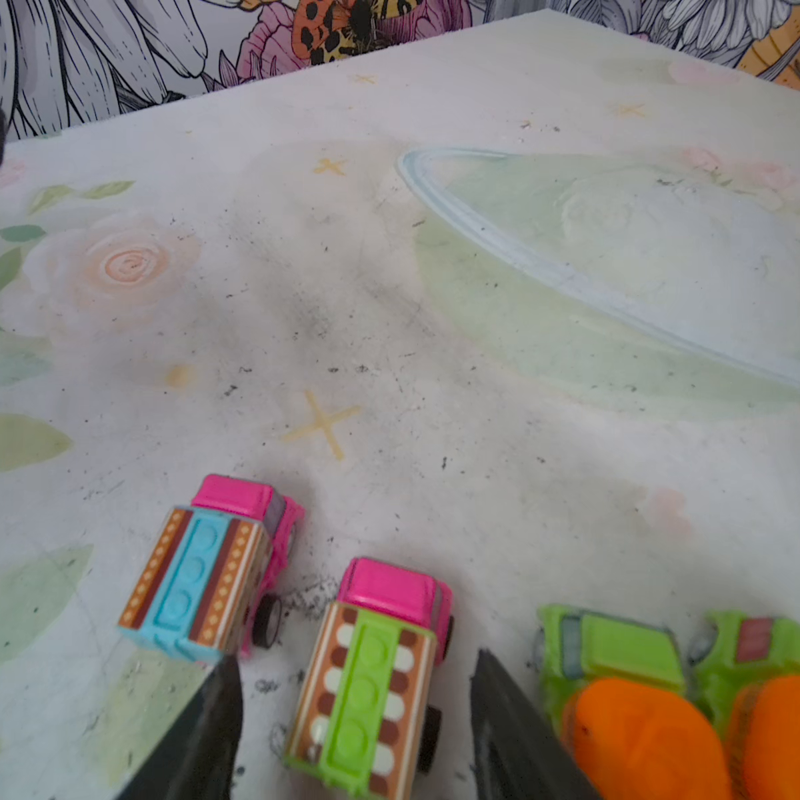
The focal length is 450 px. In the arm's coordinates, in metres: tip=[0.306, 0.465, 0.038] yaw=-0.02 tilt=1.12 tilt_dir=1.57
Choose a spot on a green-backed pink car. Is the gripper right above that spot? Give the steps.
Green-backed pink car: at (373, 691)
Going straight down, the gripper lands at: (350, 678)
Offset right in the image ≈ 0.005 m
Offset up in the image ≈ -0.003 m
Image right, in the arm's axes = (cos(yaw), sin(yaw)) = (cos(-0.02), sin(-0.02)) = (1.000, -0.020)
Image up, in the arm's axes = (-sin(yaw), cos(yaw)) = (0.020, 1.000)
Move = offset right × image right + offset up × image up = 0.005 × (1.000, -0.020) + (-0.003) × (0.020, 1.000) = (0.005, -0.003) m
Target = tip + move = (0.306, 0.465) + (0.005, -0.003) = (0.311, 0.462) m
Distance to move = √(0.005² + (-0.003)²) = 0.006 m
Lined up (within 0.02 m)? 0.006 < 0.02, so yes
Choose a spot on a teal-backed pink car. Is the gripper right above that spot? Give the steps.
Teal-backed pink car: at (206, 581)
Going straight down, the gripper lands at: (350, 678)
Offset right in the image ≈ -0.032 m
Offset up in the image ≈ 0.018 m
Image right, in the arm's axes = (cos(yaw), sin(yaw)) = (cos(-0.02), sin(-0.02)) = (1.000, -0.020)
Image up, in the arm's axes = (-sin(yaw), cos(yaw)) = (0.020, 1.000)
Move = offset right × image right + offset up × image up = -0.032 × (1.000, -0.020) + 0.018 × (0.020, 1.000) = (-0.032, 0.019) m
Target = tip + move = (0.306, 0.465) + (-0.032, 0.019) = (0.274, 0.484) m
Distance to move = √((-0.032)² + 0.019²) = 0.037 m
Lined up (within 0.02 m)? 0.037 ≥ 0.02, so no
